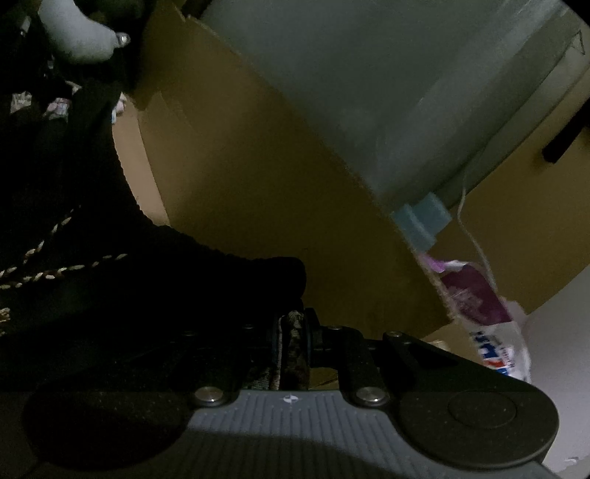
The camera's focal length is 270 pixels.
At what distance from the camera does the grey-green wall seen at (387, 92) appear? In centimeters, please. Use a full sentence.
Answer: The grey-green wall seen at (387, 92) has a depth from the camera of 21 centimeters.
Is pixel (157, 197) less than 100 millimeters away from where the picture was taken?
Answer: no
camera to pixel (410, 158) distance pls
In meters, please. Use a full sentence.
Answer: The camera sees pixel (410, 158) at a depth of 0.24 meters.
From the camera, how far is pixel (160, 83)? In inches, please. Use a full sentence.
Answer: From where the picture was taken, pixel (160, 83) is about 13 inches away.
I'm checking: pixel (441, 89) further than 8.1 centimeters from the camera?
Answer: yes
